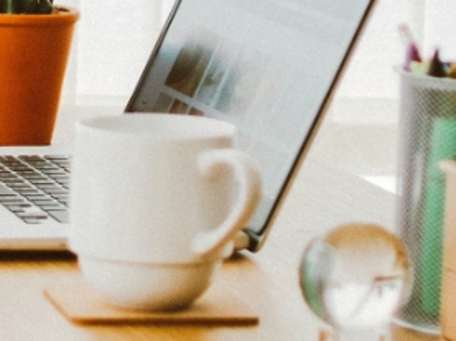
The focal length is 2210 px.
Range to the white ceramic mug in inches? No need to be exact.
~40 inches.

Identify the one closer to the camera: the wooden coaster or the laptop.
The wooden coaster.

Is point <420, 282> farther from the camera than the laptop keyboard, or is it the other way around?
The laptop keyboard.

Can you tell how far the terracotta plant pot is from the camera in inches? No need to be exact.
~55 inches.

